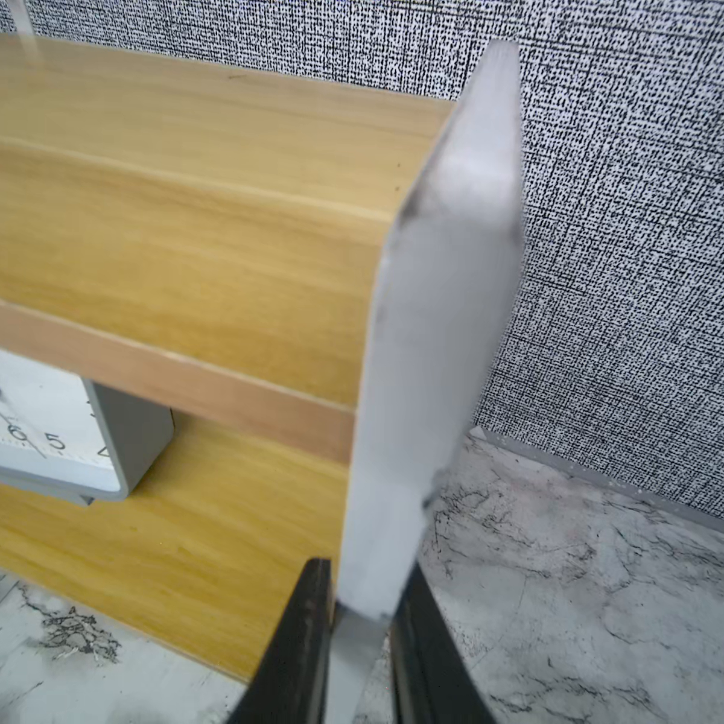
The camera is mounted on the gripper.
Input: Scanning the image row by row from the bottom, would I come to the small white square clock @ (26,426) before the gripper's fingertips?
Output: no
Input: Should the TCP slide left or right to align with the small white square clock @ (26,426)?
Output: left
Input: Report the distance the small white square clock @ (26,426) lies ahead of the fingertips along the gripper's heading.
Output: around 107 mm
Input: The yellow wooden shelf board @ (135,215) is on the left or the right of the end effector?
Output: left
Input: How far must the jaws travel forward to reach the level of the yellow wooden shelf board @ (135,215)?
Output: around 43 mm
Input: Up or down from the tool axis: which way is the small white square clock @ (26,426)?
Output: down
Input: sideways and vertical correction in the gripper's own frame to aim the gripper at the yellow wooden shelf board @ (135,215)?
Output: 58 mm left and 71 mm up
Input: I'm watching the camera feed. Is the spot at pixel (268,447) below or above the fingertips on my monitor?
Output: above
